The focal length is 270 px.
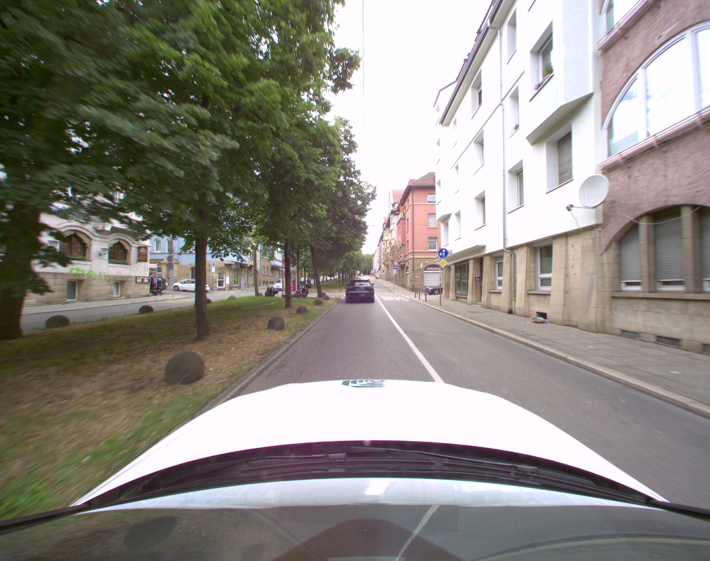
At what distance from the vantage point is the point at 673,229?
587 centimetres

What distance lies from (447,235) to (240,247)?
49.2 feet

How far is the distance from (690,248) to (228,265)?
3942 centimetres

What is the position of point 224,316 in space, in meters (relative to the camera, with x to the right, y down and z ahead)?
(-4.70, 1.28, 9.22)

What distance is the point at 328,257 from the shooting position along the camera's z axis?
22.3 meters

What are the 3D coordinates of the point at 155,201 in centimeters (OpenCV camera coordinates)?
(-247, -93, 321)

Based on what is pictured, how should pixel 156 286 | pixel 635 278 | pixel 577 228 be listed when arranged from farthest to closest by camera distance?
pixel 156 286 > pixel 577 228 > pixel 635 278

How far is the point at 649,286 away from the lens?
6.23 metres

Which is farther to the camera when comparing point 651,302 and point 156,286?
point 156,286

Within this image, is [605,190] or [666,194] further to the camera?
[605,190]

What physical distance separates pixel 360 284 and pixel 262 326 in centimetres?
974

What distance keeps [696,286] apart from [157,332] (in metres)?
11.9

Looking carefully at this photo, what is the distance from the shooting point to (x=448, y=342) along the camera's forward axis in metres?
6.60

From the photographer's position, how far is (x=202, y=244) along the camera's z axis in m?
6.06

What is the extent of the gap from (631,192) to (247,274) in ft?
143

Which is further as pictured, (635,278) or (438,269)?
(438,269)

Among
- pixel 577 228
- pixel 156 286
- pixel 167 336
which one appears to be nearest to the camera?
pixel 167 336

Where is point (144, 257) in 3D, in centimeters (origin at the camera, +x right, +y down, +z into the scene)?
(-1749, -171, 2153)

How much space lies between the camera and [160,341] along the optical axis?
18.4ft

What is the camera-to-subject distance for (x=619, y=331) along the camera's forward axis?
694 centimetres

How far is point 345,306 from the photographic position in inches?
629

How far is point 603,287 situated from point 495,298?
5989 mm

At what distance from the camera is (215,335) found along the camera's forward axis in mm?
6357
